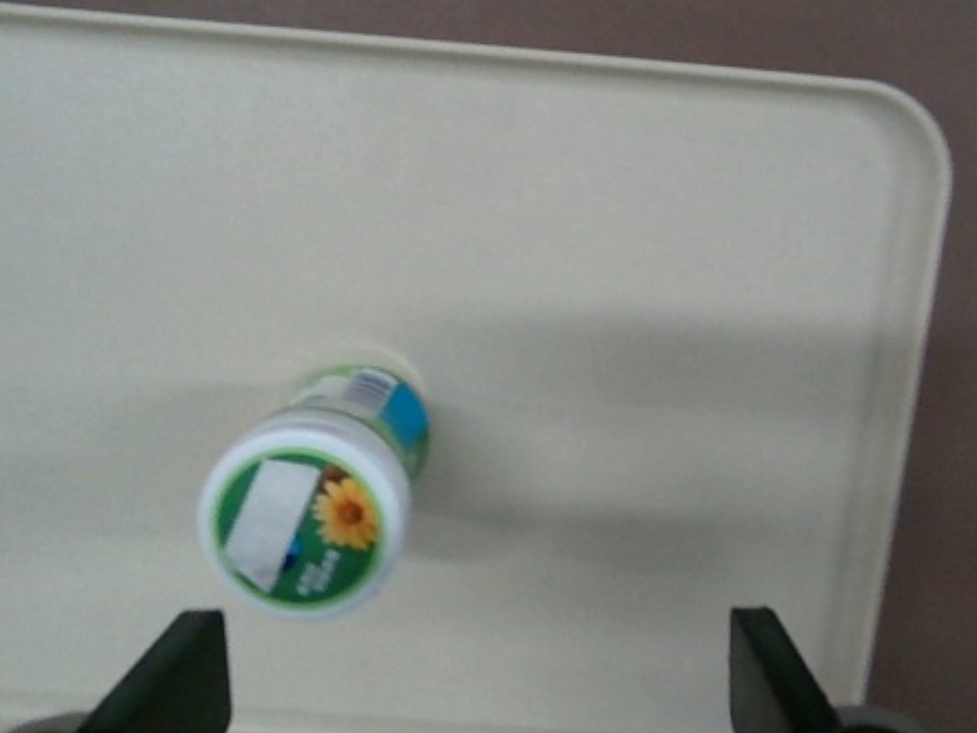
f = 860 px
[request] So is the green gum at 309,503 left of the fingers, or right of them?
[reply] Left.
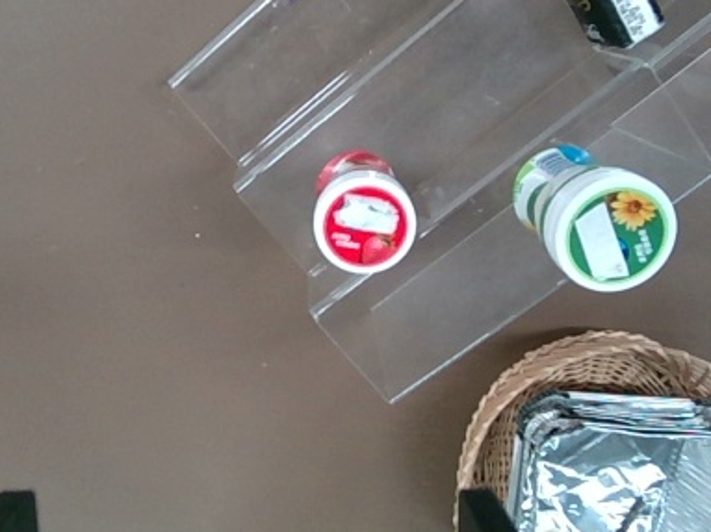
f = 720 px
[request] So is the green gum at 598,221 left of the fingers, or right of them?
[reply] Right.
